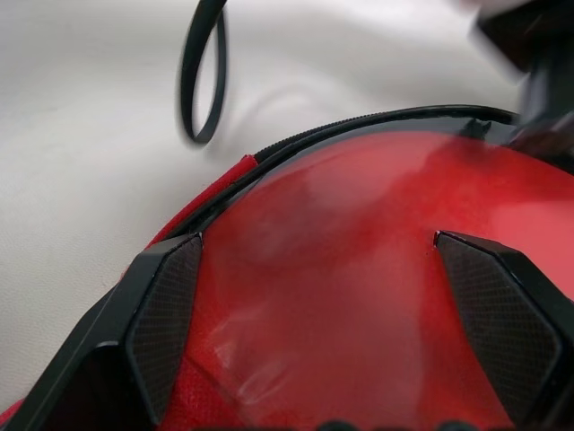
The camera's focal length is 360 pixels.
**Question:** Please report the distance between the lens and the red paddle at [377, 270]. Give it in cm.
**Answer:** Roughly 10.1 cm.

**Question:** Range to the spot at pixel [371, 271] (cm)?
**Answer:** Roughly 10.1 cm.

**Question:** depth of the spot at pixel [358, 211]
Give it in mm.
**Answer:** Roughly 111 mm.

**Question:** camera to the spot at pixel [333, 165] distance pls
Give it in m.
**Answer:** Roughly 0.119 m.

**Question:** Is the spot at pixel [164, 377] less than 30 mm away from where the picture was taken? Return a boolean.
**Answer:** False

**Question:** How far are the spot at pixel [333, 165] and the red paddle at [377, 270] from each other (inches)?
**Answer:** Roughly 1.5 in.

